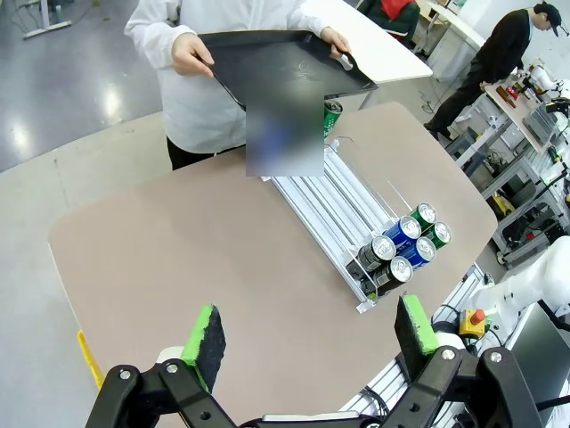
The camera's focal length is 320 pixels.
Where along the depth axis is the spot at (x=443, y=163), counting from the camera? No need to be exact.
102 centimetres
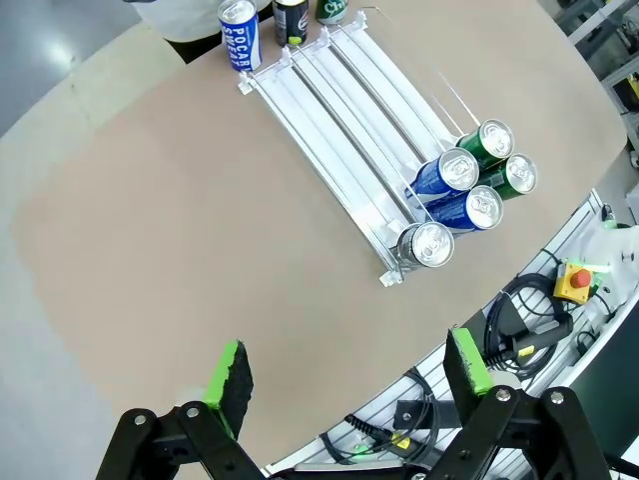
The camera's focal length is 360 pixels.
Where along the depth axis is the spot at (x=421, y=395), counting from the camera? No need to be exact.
67 centimetres
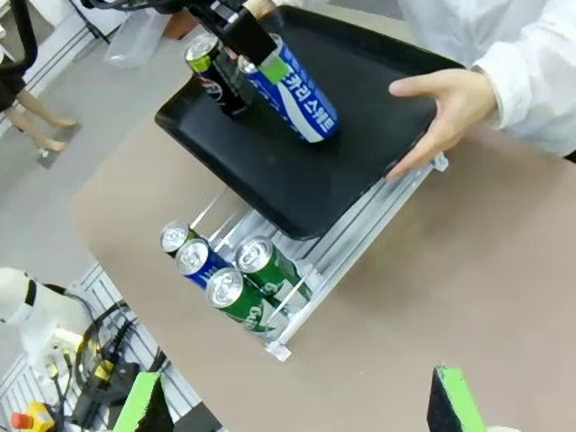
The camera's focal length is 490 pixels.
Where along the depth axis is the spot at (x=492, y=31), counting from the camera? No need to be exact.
60 centimetres
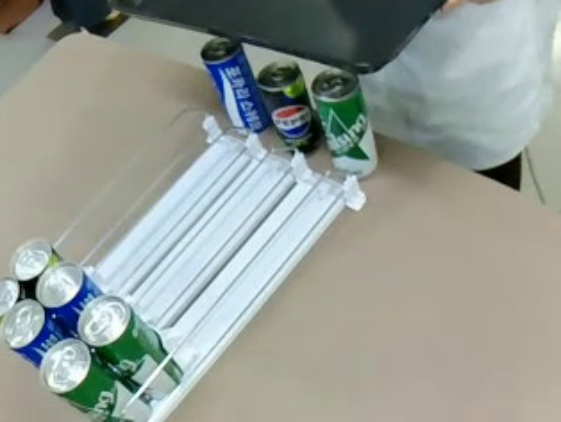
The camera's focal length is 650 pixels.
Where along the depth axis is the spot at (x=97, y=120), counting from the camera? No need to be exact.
105 centimetres
